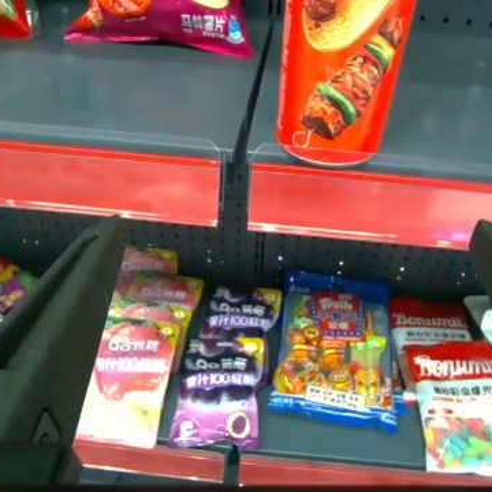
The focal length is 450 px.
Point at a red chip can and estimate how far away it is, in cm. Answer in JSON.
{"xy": [345, 34], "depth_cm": 20.9}
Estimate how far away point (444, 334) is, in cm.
64.2
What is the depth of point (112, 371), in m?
0.56
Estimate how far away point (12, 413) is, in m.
0.07
